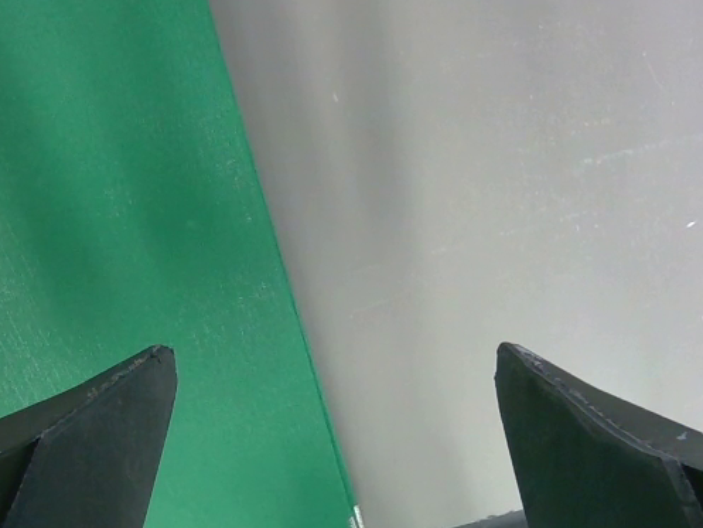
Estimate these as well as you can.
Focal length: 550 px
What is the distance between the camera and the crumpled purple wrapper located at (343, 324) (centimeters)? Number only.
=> no crumpled purple wrapper visible
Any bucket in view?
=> no
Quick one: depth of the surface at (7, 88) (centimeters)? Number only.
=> 18.7
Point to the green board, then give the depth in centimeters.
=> (54, 231), 20.1 cm
